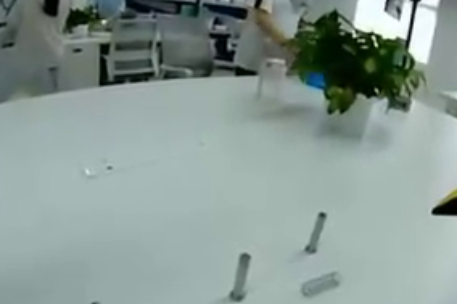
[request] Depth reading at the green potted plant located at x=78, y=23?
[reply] 2957 millimetres.
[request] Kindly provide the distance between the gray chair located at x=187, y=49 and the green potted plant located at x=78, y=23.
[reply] 1665 millimetres.
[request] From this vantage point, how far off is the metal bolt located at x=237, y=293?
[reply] 352 millimetres.
